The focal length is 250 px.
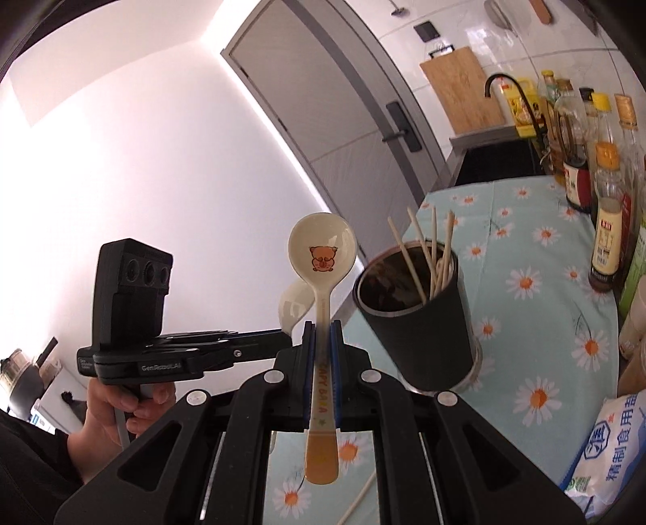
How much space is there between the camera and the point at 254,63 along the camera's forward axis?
3.732ft

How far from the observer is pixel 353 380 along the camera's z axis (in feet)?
0.265

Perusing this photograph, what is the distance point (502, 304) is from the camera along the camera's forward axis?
28.7cm

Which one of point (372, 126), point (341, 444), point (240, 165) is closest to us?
point (341, 444)

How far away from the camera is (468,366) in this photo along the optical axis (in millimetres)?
230

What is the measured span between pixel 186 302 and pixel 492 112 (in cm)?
173.9

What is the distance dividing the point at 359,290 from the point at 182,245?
48.71 inches

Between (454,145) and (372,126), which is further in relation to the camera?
(372,126)

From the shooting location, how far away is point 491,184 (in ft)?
1.739

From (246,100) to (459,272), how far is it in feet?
5.743

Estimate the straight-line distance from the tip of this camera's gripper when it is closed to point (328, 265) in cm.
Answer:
3.9

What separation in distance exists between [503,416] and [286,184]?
1.647 m

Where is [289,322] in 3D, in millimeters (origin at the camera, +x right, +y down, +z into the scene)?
(-23, 40, 180)

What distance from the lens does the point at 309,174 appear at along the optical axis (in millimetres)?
1636

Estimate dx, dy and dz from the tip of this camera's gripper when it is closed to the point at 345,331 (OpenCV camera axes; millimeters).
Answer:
(44, 80, 314)

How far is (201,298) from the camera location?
1261mm

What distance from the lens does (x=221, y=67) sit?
1201mm

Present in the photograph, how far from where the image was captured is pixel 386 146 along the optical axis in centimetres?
117.5

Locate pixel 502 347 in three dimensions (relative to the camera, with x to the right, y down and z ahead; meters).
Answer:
(0.234, 0.101, 0.242)

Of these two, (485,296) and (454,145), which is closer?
(485,296)

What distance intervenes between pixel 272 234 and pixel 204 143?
72.4 centimetres

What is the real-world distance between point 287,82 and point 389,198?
0.954m

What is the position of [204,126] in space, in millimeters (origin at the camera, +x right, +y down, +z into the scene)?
(-699, -859, 1206)

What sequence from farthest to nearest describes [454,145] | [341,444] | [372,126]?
[372,126] > [454,145] > [341,444]

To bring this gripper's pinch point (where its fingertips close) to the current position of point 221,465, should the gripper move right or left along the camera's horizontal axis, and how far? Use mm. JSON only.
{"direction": "left", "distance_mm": 24}

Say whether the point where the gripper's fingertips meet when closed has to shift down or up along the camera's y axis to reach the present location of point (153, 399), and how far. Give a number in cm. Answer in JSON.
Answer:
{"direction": "down", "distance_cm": 6.9}

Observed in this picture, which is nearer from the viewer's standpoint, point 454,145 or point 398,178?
point 454,145
